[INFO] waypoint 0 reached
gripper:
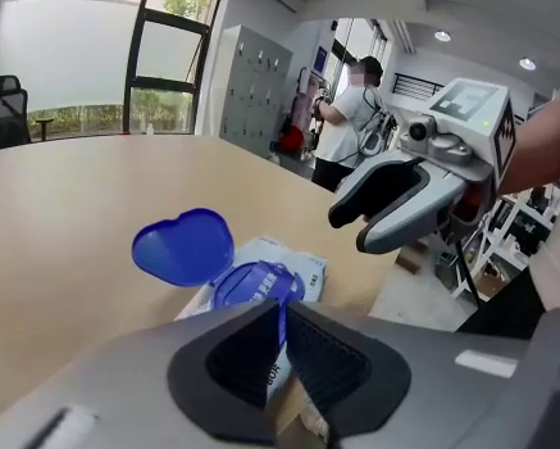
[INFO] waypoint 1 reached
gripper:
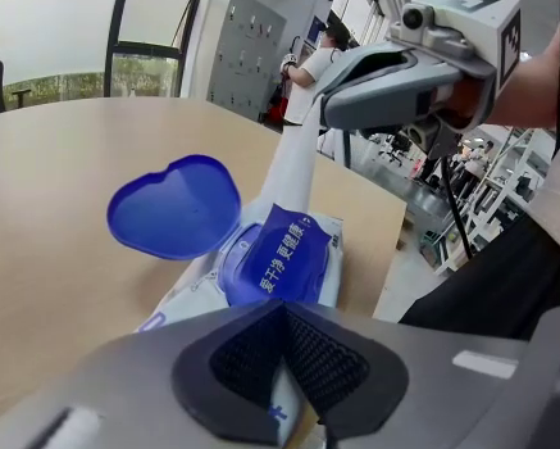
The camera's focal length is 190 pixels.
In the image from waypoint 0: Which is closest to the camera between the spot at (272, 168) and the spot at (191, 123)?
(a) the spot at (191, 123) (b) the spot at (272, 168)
b
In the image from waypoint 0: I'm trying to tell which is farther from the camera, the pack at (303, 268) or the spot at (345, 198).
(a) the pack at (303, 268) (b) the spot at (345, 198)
a
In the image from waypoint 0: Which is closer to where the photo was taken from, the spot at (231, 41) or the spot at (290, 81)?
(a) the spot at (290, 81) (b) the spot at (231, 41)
b
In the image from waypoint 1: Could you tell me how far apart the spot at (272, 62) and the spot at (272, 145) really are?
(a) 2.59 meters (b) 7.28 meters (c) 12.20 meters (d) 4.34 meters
a
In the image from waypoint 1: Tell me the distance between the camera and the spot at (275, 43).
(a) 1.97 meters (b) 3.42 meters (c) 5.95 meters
a
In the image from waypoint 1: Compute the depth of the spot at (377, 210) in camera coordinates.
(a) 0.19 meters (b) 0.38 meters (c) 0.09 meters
b
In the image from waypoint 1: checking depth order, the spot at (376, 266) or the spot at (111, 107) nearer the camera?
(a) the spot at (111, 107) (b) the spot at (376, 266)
b
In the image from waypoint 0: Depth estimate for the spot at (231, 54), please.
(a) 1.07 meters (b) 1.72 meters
b
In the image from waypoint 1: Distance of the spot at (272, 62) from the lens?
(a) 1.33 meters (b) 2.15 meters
b
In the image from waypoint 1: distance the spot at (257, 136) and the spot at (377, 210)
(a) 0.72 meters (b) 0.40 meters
b
